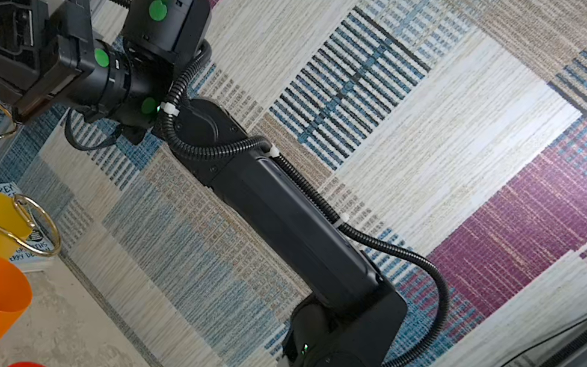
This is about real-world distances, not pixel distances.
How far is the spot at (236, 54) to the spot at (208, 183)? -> Best guess: 468 mm.
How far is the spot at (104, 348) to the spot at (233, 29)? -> Best guess: 608 mm.
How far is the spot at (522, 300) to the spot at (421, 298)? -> Best guess: 146 mm.
